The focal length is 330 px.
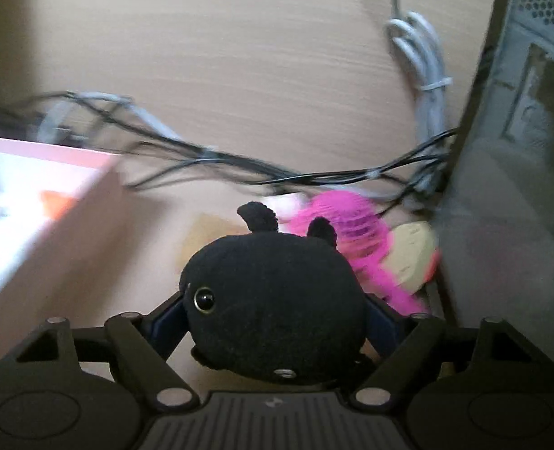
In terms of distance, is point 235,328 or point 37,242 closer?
point 235,328

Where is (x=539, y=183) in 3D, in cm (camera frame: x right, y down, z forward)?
(17.0, -2.6, 16.9)

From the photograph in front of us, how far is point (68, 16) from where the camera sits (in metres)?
0.269

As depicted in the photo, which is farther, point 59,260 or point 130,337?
point 59,260

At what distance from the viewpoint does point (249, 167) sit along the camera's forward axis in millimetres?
322

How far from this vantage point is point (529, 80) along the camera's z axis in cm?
19.1

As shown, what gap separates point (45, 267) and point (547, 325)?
25.9cm

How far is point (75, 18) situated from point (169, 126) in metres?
0.175

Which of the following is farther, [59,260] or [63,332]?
[59,260]

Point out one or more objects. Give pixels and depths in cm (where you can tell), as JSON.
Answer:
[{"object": "black plush toy", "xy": [274, 297], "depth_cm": 10.8}, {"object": "dark computer case", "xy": [540, 162], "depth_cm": 19.9}, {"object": "coiled white cable", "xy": [423, 62]}]

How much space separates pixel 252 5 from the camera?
0.259 m

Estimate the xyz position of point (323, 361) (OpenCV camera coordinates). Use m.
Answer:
(0.015, 0.044, 0.102)

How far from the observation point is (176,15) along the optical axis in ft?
0.882

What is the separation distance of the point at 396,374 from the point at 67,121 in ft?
1.353

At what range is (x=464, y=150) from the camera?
229 mm

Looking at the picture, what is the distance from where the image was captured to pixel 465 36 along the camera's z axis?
0.786ft

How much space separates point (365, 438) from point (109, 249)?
0.231 meters

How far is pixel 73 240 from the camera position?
182 millimetres
